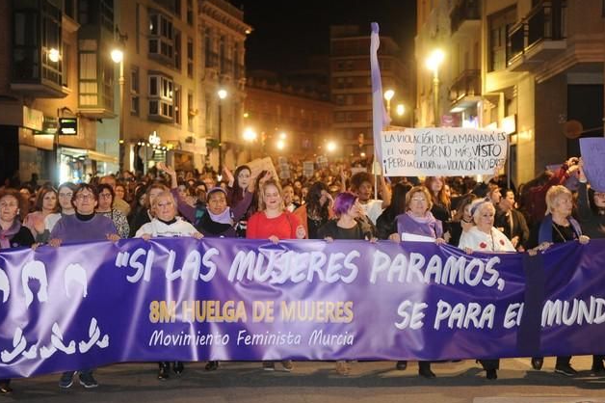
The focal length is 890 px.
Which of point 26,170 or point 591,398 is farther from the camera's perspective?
point 26,170

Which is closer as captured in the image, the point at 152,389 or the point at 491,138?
the point at 152,389

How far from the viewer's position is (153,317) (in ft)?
26.7

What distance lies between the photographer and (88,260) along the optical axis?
8.12m

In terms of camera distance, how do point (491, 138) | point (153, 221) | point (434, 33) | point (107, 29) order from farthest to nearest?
1. point (434, 33)
2. point (107, 29)
3. point (491, 138)
4. point (153, 221)

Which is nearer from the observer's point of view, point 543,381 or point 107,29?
point 543,381

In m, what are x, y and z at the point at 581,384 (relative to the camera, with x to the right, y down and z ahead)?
(2.54, 1.67, 8.08)

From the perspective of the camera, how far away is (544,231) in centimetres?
874

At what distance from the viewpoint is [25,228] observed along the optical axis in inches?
342

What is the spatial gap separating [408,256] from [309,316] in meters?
1.09

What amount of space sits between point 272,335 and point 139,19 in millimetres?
38359

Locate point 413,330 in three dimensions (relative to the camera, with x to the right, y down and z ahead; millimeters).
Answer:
(1040, 1202, 8313)

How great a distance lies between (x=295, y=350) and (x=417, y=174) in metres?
4.49

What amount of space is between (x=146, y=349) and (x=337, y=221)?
2.30 metres

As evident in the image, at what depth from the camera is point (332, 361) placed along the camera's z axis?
8379mm

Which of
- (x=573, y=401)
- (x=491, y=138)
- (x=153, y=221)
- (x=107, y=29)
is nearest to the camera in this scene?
(x=573, y=401)

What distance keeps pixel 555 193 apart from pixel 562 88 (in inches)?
668

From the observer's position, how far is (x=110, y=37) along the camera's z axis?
37.4m

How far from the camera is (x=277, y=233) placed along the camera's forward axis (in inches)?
355

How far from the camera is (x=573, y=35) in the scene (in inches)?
850

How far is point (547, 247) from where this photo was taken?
8.48 metres

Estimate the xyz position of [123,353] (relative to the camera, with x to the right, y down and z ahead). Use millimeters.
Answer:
(-1603, 1361, 8065)

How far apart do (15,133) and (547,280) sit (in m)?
22.5
